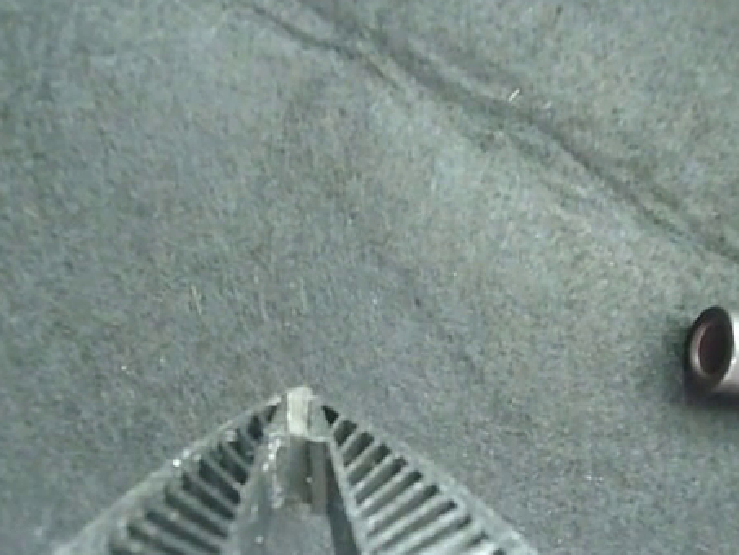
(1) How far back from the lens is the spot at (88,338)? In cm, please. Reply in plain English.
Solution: Approximately 14 centimetres.
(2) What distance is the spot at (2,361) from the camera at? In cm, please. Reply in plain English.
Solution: 14 centimetres, roughly.
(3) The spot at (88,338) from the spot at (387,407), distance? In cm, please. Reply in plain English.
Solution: It comes to 6 centimetres.
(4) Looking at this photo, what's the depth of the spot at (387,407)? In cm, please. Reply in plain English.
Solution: I'd say 14 centimetres.
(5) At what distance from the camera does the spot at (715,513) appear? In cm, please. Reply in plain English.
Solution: That's 15 centimetres.
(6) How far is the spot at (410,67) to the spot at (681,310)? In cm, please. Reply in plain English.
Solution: Looks like 8 centimetres.
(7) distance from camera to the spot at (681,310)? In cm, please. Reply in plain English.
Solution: I'd say 16 centimetres.
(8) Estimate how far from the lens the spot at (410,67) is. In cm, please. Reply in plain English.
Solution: The spot at (410,67) sits about 16 centimetres away.
